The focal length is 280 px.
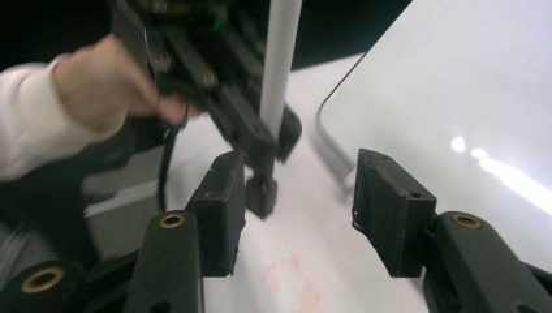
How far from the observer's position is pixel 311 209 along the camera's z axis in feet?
0.921

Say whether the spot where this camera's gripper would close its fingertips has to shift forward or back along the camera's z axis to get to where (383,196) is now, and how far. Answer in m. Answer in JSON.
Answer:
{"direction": "back", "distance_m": 0.033}

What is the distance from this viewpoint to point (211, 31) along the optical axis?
168 millimetres

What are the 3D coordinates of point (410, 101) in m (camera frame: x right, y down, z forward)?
(0.123, -0.050, 0.256)

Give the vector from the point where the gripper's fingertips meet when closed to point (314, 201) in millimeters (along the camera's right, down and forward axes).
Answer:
(31, 39, 176)

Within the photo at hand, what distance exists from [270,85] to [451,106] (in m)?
0.184

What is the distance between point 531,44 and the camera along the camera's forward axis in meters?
0.201

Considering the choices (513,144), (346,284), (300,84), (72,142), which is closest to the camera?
(513,144)

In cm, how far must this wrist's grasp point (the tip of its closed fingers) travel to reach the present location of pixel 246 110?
3.6

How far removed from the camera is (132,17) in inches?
5.77

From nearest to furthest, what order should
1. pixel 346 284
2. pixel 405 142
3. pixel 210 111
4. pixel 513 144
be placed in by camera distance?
pixel 210 111 < pixel 513 144 < pixel 346 284 < pixel 405 142

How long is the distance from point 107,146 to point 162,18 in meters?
0.234

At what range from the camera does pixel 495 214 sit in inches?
7.01

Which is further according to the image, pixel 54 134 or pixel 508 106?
pixel 54 134

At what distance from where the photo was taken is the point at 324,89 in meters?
0.466

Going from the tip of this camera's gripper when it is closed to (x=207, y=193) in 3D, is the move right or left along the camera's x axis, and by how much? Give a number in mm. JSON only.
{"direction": "left", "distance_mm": 27}

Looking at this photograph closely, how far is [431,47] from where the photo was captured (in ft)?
0.862

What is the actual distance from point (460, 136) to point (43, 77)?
33.8 cm

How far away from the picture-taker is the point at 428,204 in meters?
0.069

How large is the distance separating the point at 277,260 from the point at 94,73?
8.20 inches

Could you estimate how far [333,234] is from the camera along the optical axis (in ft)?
0.839

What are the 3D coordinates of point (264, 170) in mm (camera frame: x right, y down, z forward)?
(-5, 6, 130)

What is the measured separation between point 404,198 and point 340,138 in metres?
0.235

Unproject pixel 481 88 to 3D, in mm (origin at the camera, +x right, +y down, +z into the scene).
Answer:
(157, -52, 215)

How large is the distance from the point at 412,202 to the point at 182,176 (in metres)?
0.311

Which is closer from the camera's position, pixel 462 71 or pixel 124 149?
pixel 462 71

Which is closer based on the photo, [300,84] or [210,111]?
[210,111]
